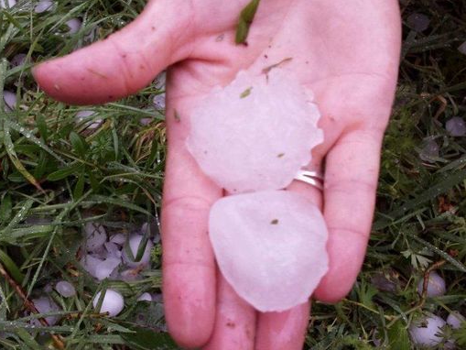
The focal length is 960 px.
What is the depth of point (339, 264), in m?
0.30
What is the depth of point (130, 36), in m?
0.30
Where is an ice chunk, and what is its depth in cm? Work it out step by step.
Position in the image: (254, 132)
Opposite edges: (198, 162), (310, 102)
Size in pixels = sqrt((310 - 198)**2 + (162 - 102)**2) = 127 px
Physical size ~ 4.3 cm
Depth = focal length * physical size / size in pixels = 960 * 4.3 / 127 = 32.5 cm
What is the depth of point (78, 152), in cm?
36.4
